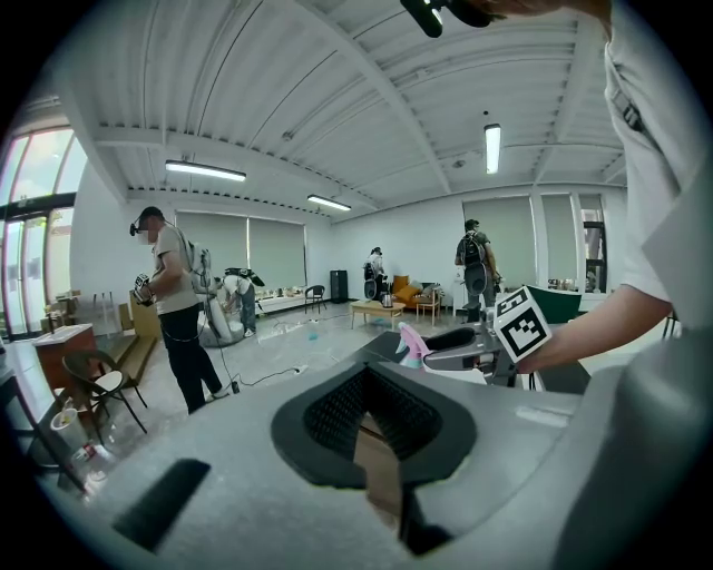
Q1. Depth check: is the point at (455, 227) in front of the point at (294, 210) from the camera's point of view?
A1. Yes

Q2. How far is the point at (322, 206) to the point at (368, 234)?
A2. Around 1.61 m.

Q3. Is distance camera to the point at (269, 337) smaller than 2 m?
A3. No

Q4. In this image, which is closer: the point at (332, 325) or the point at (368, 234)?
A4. The point at (332, 325).

